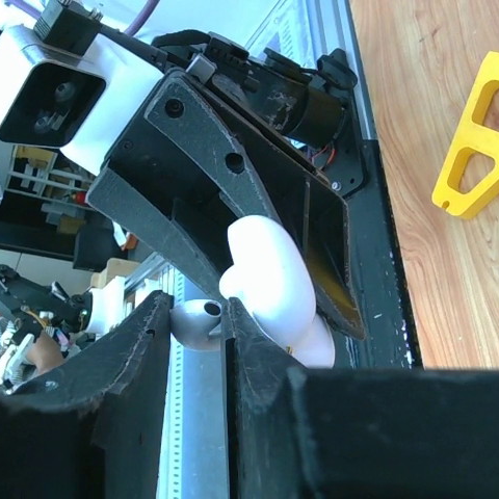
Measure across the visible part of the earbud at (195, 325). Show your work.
Physical size: about 1.5 cm
Edges: (195, 299), (195, 349)
Apparent size = 349 - 299 = 50 px
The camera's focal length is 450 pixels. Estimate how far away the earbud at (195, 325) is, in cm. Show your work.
Depth = focal length * physical size / apparent size = 450 * 1.5 / 50 = 13.5 cm
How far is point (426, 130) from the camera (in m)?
0.419
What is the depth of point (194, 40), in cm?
32.9
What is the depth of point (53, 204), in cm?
480.8
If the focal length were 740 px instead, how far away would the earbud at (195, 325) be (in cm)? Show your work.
Depth = focal length * physical size / apparent size = 740 * 1.5 / 50 = 22.2 cm
